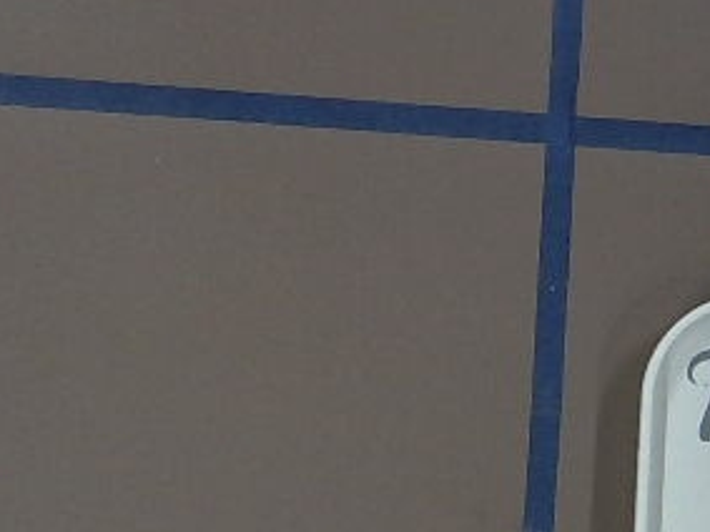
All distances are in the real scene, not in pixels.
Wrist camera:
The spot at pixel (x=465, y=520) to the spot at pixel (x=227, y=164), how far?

My estimate is 13.8 cm.

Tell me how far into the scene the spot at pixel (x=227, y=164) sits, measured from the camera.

38.1 cm, roughly.

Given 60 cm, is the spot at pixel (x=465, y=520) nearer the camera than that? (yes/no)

yes

